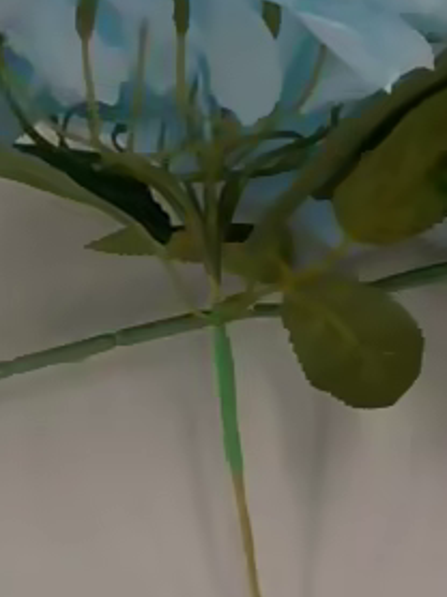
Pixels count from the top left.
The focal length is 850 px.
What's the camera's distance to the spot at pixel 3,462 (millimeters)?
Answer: Its depth is about 274 millimeters.
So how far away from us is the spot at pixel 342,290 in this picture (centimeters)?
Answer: Approximately 22.2 centimeters.
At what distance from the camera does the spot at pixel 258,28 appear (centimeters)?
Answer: Roughly 15.9 centimeters from the viewpoint.
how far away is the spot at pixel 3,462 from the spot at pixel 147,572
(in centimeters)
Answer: That's roughly 5.8 centimeters.
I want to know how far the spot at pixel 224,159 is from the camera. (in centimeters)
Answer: Approximately 20.5 centimeters.
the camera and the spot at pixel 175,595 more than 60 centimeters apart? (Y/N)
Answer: N
